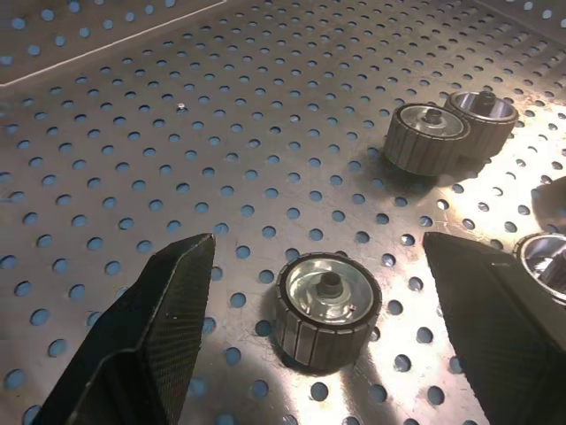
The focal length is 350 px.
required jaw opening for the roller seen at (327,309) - 0.03m
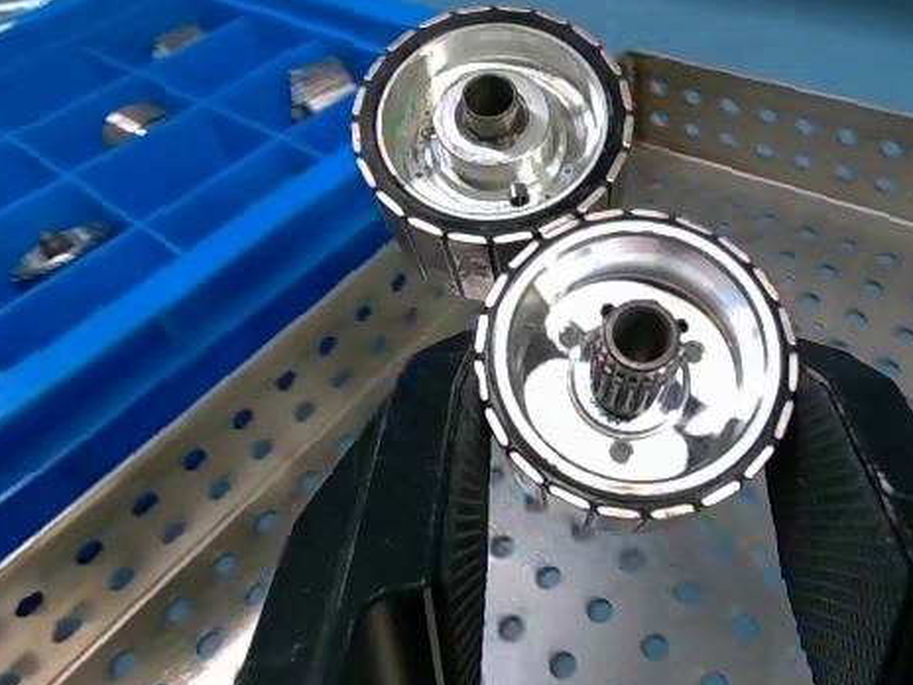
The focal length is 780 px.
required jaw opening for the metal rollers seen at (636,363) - 0.03m
